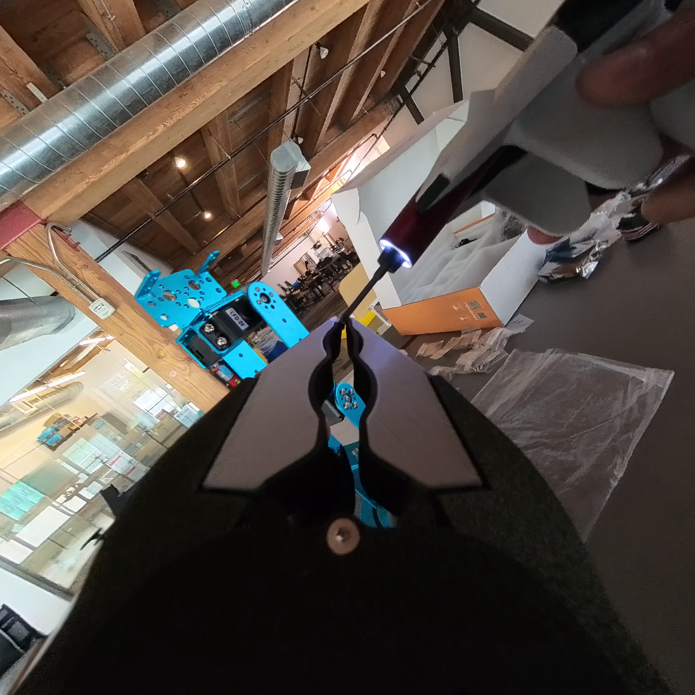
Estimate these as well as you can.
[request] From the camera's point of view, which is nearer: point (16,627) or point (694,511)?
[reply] point (694,511)
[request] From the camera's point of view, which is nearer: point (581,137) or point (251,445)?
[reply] point (251,445)
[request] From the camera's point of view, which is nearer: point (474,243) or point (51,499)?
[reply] point (474,243)
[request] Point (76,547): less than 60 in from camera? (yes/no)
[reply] no
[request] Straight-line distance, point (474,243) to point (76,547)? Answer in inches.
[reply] 223.2 in
